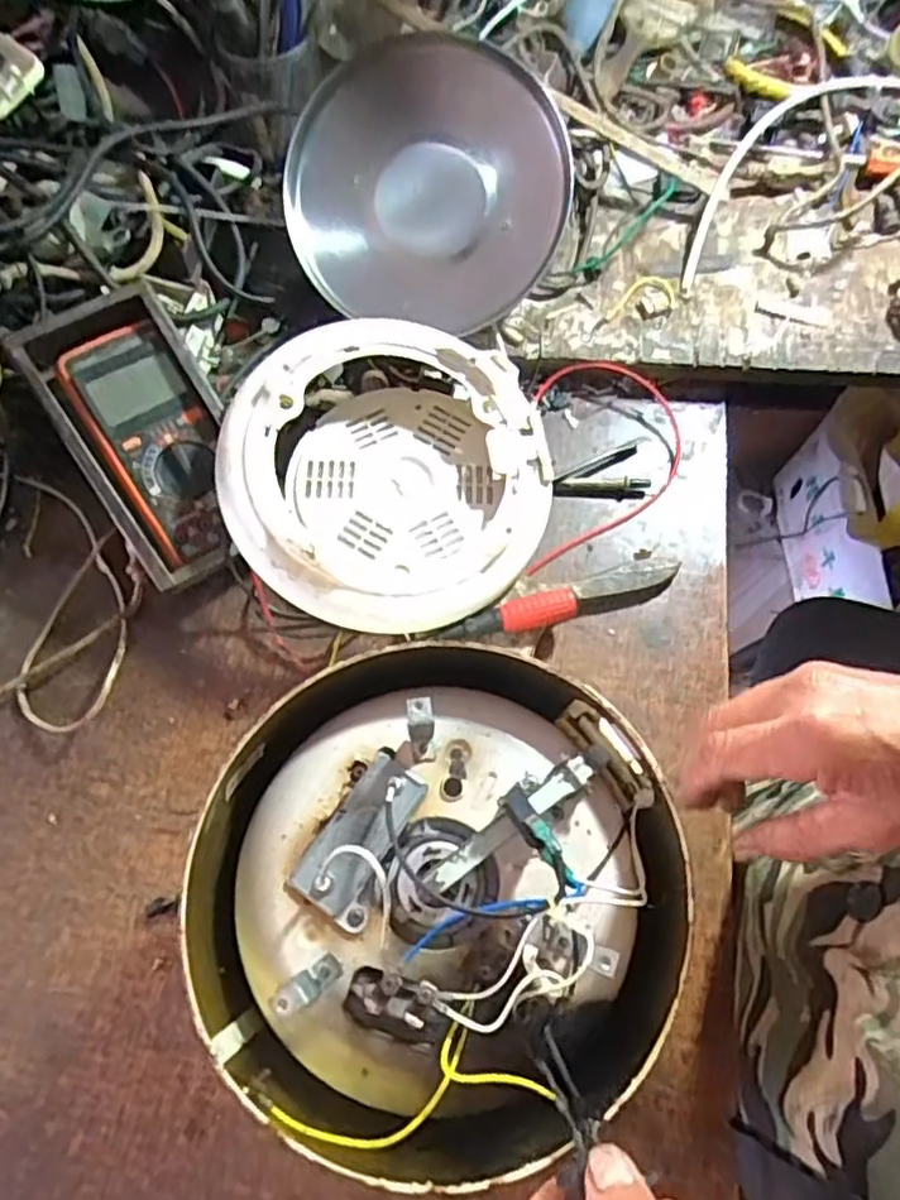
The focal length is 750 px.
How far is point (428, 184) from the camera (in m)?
0.57
